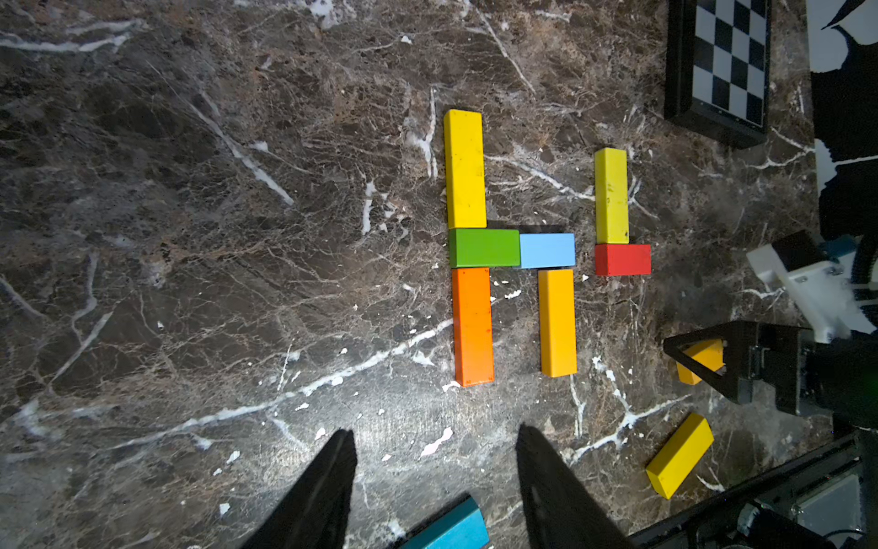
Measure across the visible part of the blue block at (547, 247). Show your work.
Physical span ≈ 2.9 cm
Edges: (547, 234), (547, 267)
Span in pixels = 267 - 234 = 33 px
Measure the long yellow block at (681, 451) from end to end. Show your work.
Physical span ≈ 9.4 cm
Edges: (654, 488), (706, 420)
Span in pixels = √((706 - 654)² + (488 - 420)²) = 86 px
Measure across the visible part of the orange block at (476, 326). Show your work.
Physical span ≈ 3.1 cm
Edges: (454, 328), (491, 326)
Span in pixels = √((491 - 454)² + (328 - 326)²) = 37 px
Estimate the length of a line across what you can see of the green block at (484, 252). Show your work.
Physical span ≈ 3.0 cm
Edges: (484, 228), (485, 266)
Span in pixels = √((485 - 484)² + (266 - 228)²) = 38 px
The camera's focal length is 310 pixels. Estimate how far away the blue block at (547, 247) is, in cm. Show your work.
Depth = focal length × physical span / span in pixels = 310 × 2.9 / 33 = 27.2 cm
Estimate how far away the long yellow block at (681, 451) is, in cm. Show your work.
Depth = focal length × physical span / span in pixels = 310 × 9.4 / 86 = 33.9 cm
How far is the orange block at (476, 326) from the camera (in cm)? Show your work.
Depth = focal length × physical span / span in pixels = 310 × 3.1 / 37 = 26.0 cm
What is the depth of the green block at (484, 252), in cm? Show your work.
Depth = focal length × physical span / span in pixels = 310 × 3.0 / 38 = 24.5 cm
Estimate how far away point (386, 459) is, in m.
0.238
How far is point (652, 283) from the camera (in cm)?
34.2
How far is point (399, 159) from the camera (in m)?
0.248
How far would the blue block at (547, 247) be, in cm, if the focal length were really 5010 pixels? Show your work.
Depth = focal length × physical span / span in pixels = 5010 × 2.9 / 33 = 440.3 cm
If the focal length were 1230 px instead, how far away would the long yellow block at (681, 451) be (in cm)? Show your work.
Depth = focal length × physical span / span in pixels = 1230 × 9.4 / 86 = 134.4 cm
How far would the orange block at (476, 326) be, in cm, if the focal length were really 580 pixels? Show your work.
Depth = focal length × physical span / span in pixels = 580 × 3.1 / 37 = 48.6 cm
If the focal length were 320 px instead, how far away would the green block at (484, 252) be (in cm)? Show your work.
Depth = focal length × physical span / span in pixels = 320 × 3.0 / 38 = 25.3 cm
